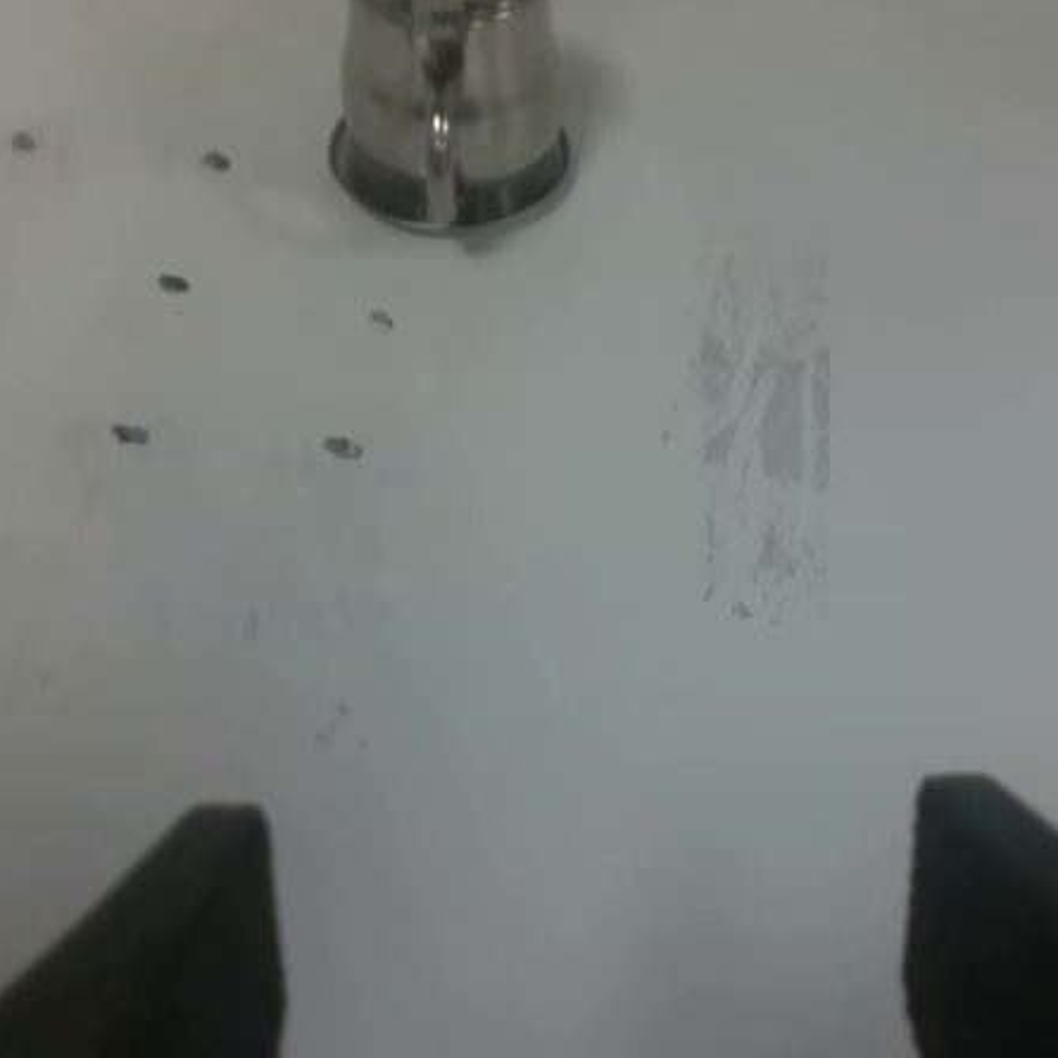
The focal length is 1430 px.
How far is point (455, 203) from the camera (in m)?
0.523
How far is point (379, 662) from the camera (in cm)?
41.5
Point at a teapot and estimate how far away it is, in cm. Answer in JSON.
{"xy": [448, 70], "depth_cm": 48.9}
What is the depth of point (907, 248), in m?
0.539
